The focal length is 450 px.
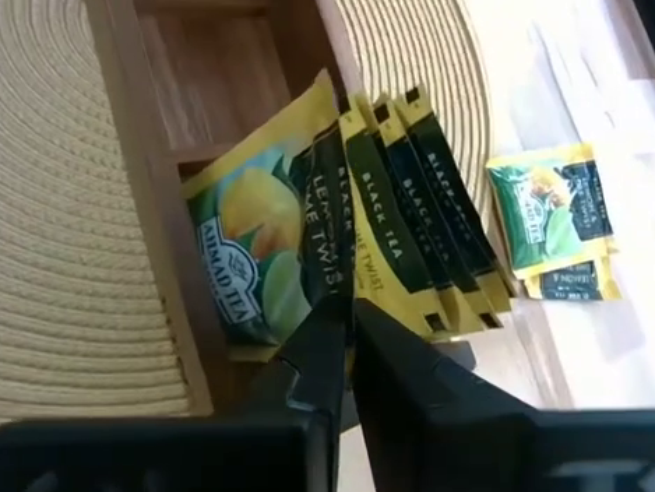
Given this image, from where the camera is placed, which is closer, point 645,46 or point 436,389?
point 436,389

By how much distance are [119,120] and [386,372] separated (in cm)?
14.2

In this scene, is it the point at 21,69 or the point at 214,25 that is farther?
the point at 214,25

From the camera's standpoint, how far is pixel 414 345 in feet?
0.26

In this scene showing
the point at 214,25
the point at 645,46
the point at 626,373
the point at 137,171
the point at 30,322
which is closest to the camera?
the point at 30,322

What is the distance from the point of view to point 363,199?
13.2 cm

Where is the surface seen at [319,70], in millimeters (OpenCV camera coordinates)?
(-3, -66, 172)

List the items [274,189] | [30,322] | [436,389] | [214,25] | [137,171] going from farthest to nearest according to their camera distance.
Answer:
[214,25]
[137,171]
[30,322]
[274,189]
[436,389]

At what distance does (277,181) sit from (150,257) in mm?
70

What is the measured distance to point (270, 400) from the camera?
0.06m

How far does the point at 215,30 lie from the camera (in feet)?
0.61

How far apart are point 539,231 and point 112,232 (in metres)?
0.21

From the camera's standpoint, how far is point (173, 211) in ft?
0.42

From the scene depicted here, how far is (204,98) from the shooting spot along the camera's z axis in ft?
0.59

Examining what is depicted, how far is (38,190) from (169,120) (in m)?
0.05

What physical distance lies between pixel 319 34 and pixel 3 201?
124 millimetres

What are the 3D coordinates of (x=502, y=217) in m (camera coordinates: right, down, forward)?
(0.092, -0.015, 0.244)

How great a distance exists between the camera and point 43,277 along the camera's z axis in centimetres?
14.6

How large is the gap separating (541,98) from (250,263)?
0.24 m

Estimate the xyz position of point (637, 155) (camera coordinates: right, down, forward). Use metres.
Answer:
(0.211, -0.061, 0.314)

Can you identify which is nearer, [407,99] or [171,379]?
[407,99]

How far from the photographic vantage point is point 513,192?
0.807 ft

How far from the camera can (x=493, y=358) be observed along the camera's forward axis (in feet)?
0.72
